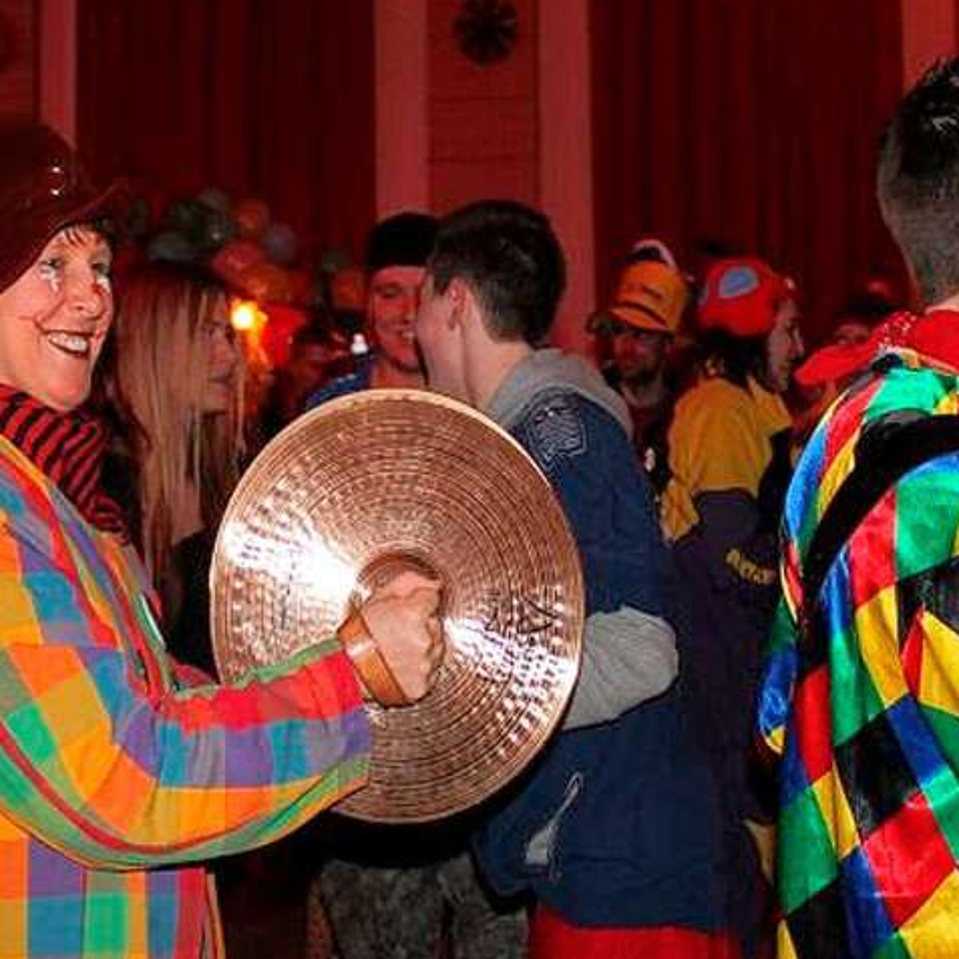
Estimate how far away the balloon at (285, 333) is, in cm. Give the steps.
Endpoints: (278, 303), (278, 365)
True size: about 26.4 cm
Size in pixels = 365 - 303 = 62 px
Focal length: about 2020 px
Distance = focal length * true size / size in pixels = 2020 * 26.4 / 62 = 860.1 cm
